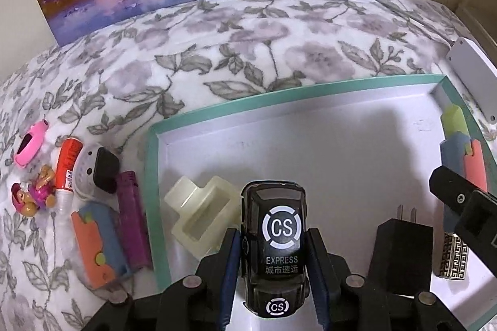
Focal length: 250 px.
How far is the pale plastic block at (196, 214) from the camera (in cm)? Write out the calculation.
Actual span ≈ 5.1 cm
Edge pixels: (174, 238), (229, 181)
Span in pixels = √((229 - 174)² + (238 - 181)²) = 79 px
Distance from the camera = focal length × actual span / span in pixels = 250 × 5.1 / 79 = 16.1 cm
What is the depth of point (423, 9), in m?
0.299
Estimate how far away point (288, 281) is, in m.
0.098
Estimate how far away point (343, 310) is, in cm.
6.7
